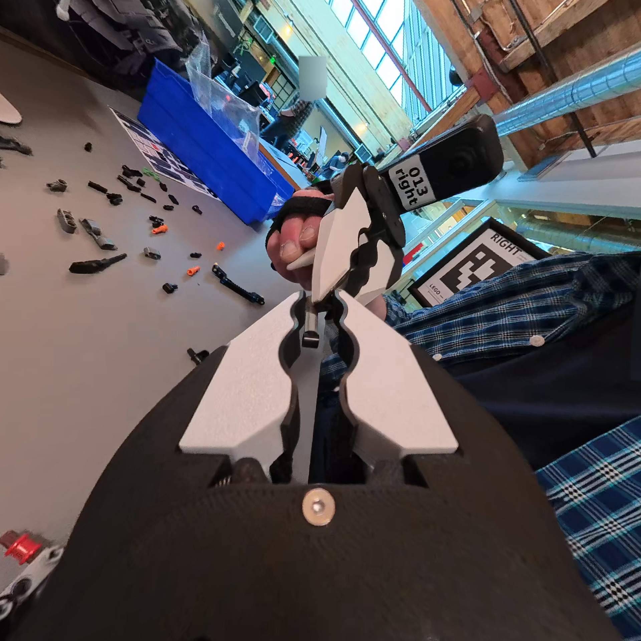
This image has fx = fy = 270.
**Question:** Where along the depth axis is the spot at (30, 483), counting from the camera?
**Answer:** 12.5 centimetres.

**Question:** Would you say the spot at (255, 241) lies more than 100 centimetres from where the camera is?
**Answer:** Nope.

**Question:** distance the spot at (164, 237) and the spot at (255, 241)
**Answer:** 23.1 centimetres.

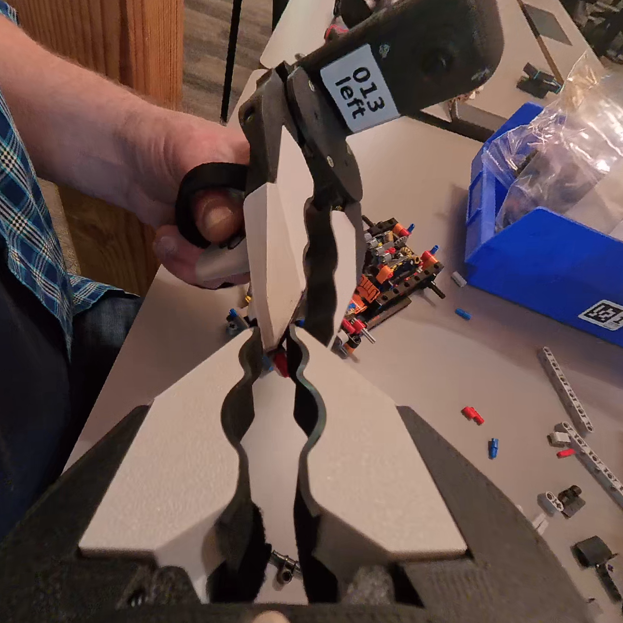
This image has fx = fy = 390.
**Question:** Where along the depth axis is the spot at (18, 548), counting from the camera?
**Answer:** 5.3 centimetres.

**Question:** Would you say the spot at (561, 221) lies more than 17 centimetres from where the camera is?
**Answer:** Yep.

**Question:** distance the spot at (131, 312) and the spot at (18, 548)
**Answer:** 37.4 centimetres.

